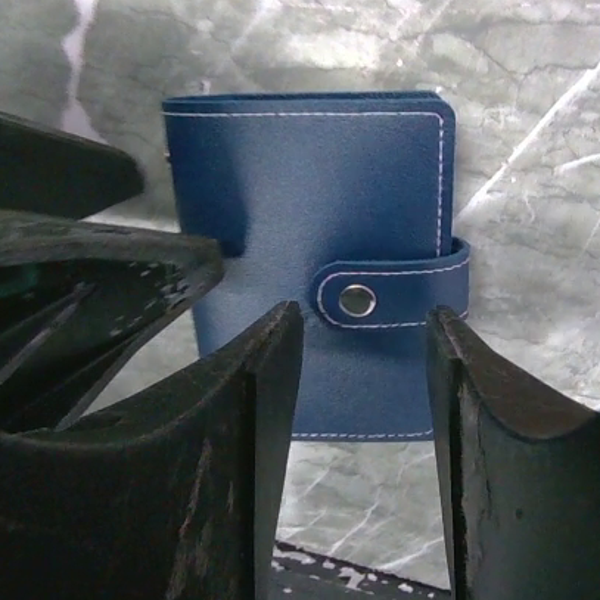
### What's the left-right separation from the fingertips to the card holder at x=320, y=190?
1.4 cm left.

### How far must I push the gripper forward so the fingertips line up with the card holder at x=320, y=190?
About 2.5 cm.

